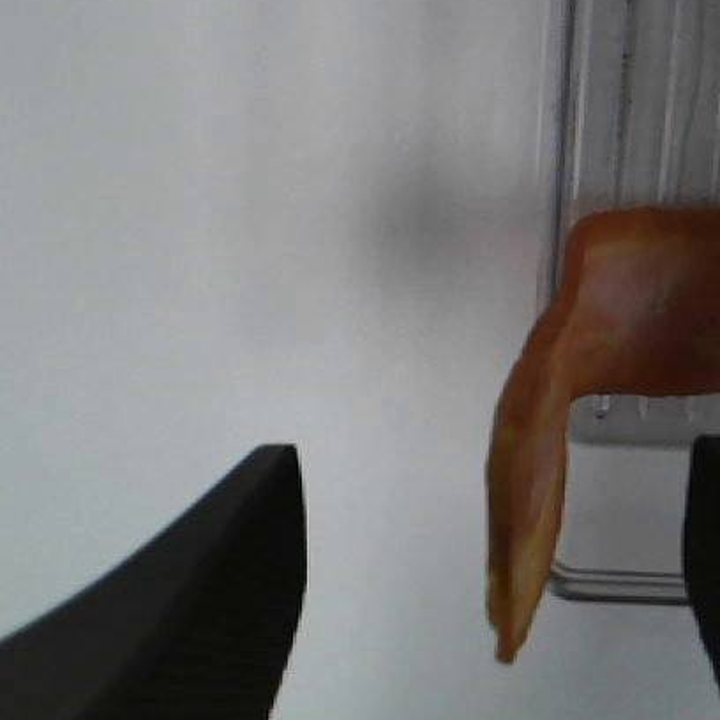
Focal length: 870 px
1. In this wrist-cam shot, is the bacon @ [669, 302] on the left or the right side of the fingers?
right
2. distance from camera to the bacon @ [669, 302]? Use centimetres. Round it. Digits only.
19
